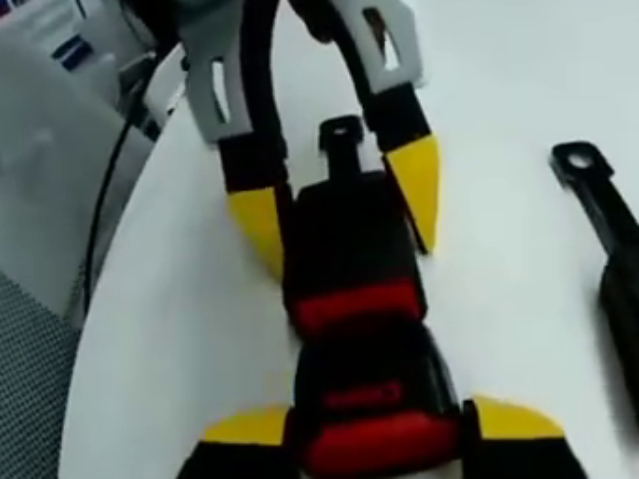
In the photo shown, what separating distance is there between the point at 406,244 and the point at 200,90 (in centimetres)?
10.4

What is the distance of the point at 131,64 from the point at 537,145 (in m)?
1.707

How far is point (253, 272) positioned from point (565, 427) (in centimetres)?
15.0

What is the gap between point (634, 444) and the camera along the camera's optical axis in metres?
0.087

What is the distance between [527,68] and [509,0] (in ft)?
0.589

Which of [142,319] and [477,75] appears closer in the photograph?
[142,319]

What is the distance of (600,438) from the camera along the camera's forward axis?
94 millimetres

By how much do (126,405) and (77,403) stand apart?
0.040 metres

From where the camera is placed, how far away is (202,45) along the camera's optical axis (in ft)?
0.474

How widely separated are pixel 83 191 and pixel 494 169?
28.8 centimetres

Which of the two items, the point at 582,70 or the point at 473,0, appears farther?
the point at 473,0

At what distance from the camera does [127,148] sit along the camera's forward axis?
32.3 cm

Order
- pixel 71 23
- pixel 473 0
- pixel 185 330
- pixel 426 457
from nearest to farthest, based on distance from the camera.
1. pixel 426 457
2. pixel 185 330
3. pixel 473 0
4. pixel 71 23

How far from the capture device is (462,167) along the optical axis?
193mm

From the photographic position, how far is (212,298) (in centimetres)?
18.8

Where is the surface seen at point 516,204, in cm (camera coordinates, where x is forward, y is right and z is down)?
(16.7, 9.1, -1.6)

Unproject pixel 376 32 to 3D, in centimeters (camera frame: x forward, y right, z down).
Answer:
(13.7, 2.0, -8.0)

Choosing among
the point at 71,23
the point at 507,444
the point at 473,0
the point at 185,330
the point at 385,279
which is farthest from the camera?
the point at 71,23

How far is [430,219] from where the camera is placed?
0.512 ft

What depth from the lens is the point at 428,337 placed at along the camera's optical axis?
0.400 feet

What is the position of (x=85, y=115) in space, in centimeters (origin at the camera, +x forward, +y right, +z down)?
(28.7, -20.6, -10.4)

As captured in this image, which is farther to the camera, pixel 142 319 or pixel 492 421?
pixel 142 319

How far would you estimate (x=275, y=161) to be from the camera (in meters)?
0.159
